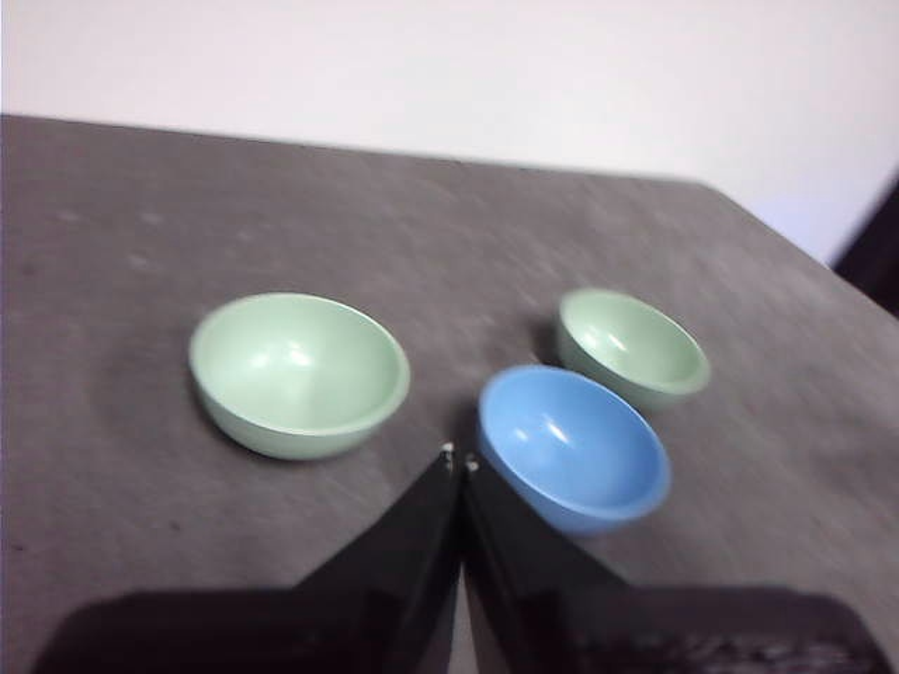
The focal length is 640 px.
Gripper needs to go left or right to reach the blue bowl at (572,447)?
Answer:
Right
The blue bowl: still ahead of the fingertips after they advance 63cm in the direction they face? Yes or no?
Answer:
No
